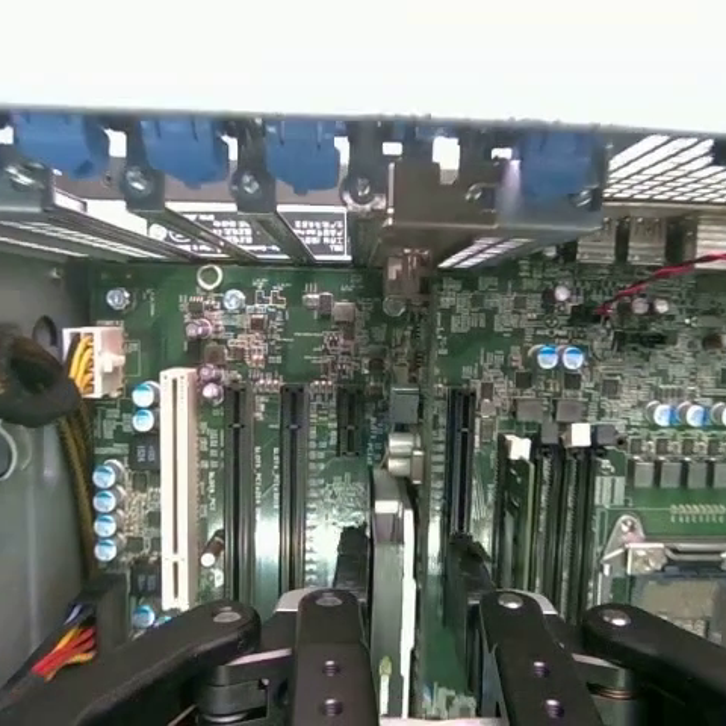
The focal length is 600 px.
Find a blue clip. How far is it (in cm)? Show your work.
Pixel: (186, 153)
Edge pixels: (144, 151), (227, 151)
Size in the image = 227 - 144 = 83 px
Physical size ≈ 1.3 cm
Distance = focal length * physical size / size in the image = 600 * 1.3 / 83 = 9.4 cm
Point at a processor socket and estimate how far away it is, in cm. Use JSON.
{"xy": [694, 583], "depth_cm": 23.1}
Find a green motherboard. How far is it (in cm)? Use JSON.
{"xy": [322, 333], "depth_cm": 22.0}
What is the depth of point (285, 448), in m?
0.222
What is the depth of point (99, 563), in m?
0.222
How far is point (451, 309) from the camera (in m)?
0.221
